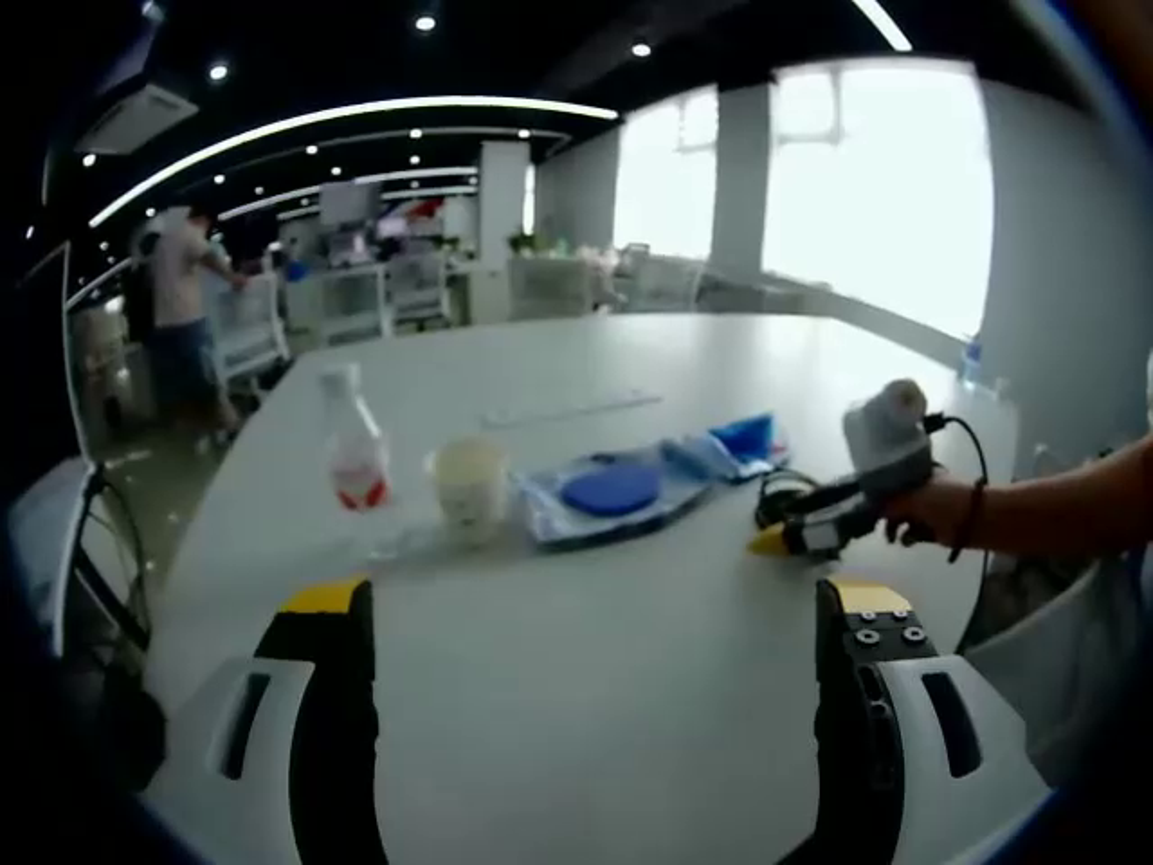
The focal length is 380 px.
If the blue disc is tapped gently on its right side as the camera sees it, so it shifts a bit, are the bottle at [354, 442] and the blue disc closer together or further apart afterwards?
closer together

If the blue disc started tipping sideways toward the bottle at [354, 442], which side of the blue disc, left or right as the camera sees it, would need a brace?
left

